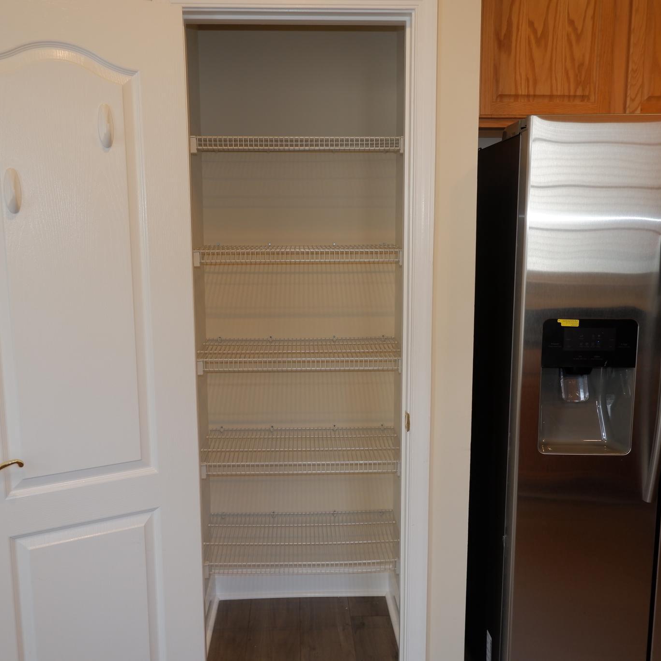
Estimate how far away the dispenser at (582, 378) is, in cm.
187.2
